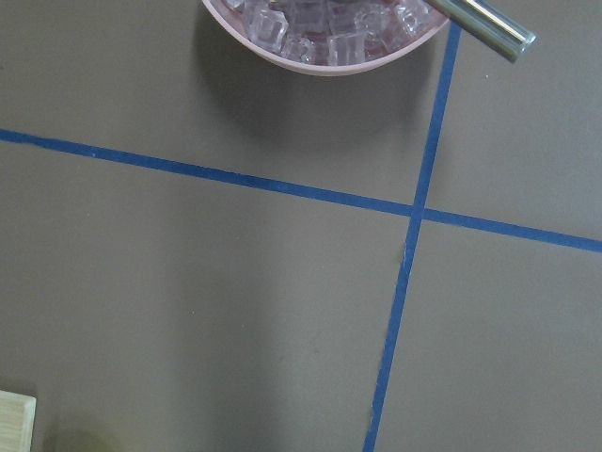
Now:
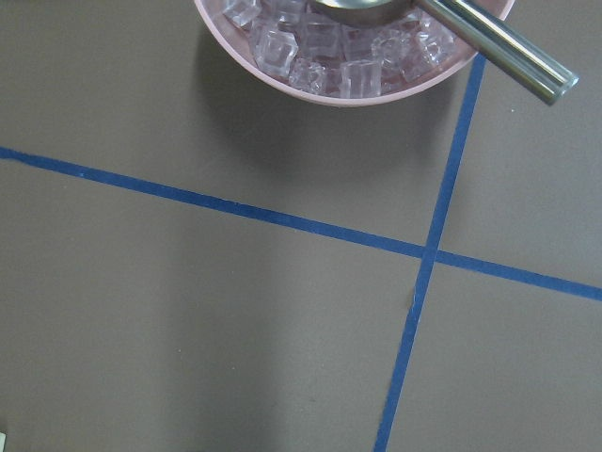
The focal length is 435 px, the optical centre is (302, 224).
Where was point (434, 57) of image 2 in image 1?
[411, 28]
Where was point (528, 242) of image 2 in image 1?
[506, 197]
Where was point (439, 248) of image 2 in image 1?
[426, 206]
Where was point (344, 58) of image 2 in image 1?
[330, 33]
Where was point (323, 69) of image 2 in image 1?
[311, 43]
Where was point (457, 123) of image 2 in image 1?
[437, 90]
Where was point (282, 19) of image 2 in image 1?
[273, 0]
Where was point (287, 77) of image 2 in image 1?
[279, 53]
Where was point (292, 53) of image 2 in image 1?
[282, 30]
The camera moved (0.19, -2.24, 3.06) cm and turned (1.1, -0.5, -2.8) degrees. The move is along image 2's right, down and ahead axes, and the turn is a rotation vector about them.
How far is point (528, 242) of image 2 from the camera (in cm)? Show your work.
Match in image 1: (506, 197)
Lens distortion: small
Without the rotation = (506, 197) rotated by (-1.1, 0.5, 2.8) degrees = (511, 215)
Parallax in y = 215 - 242 = -27 px
Pixels from centre = 215 - 224 = -9 px
Depth = (focal length * move down - pixels from centre * move ahead) / parallax = (435 * (-2.24) - (-9) * 3.06) / (-27) = (-974.4 - (-27.54)) / (-27) = -946.86 / (-27) = 35.1 cm
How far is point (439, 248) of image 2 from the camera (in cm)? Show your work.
Match in image 1: (426, 206)
Lens distortion: small
Without the rotation = (426, 206) rotated by (-1.1, 0.5, 2.8) degrees = (431, 221)
Parallax in y = 221 - 248 = -27 px
Pixels from centre = 221 - 224 = -3 px
Depth = (focal length * move down - pixels from centre * move ahead) / parallax = (435 * (-2.24) - (-3) * 3.06) / (-27) = (-974.4 - (-9.18)) / (-27) = -965.22 / (-27) = 35.7 cm
